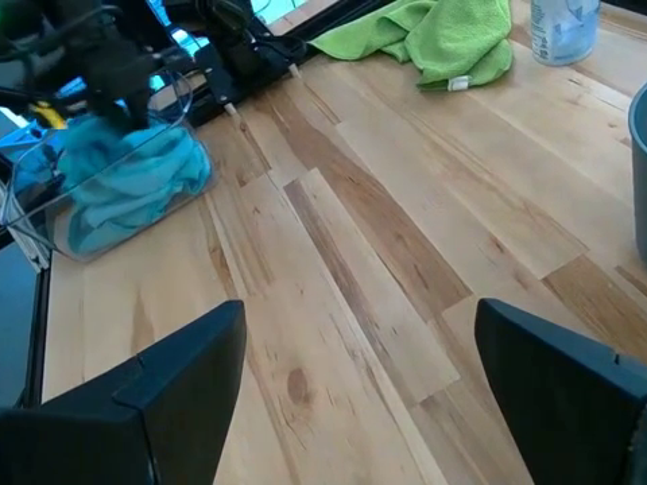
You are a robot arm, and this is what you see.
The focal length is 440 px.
Query: The surface at (543, 68) is it farther from camera than the surface at (476, 438)? Write 1 for yes and 0 for no.
Result: 1
Query: What's the distance from my viewpoint to the surface at (263, 400)? A rough figure will do.
Result: About 14 inches.
Query: Looking at this photo, what's the depth of the surface at (390, 198)? A rough figure will do.
Result: About 17 inches.
Query: If you measured from the camera, would the surface at (90, 252) or the surface at (248, 456) be closer?
Result: The surface at (248, 456).
Query: Tell me if the surface at (314, 336) is nearer to the camera than 9 inches. Write 1 for yes and 0 for no.
Result: 0
